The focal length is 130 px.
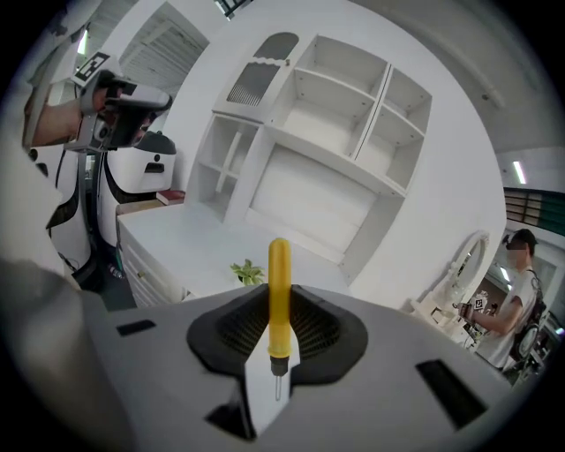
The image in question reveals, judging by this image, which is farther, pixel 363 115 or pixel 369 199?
pixel 369 199

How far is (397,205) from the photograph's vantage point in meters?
0.49

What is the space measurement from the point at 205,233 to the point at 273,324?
503 millimetres

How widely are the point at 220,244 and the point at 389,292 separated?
43.92 inches

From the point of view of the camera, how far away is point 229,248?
490 mm

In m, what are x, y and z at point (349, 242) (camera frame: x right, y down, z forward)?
(0.425, 0.133, 0.796)

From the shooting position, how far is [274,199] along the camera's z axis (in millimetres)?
822

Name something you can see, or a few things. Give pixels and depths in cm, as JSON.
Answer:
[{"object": "screwdriver", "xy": [278, 292], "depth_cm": 10.6}]

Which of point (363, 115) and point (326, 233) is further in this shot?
point (326, 233)

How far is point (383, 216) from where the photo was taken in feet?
1.87

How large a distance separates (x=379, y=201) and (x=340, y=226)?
0.889 ft

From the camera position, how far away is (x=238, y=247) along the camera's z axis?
1.732 feet

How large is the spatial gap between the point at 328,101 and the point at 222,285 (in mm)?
935

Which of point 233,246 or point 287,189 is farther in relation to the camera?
point 287,189

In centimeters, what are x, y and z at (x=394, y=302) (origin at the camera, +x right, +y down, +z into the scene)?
(84.8, 61.7, 74.4)

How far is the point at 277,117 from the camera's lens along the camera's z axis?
557 millimetres

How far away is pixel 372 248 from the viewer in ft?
1.84

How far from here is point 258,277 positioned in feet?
1.11
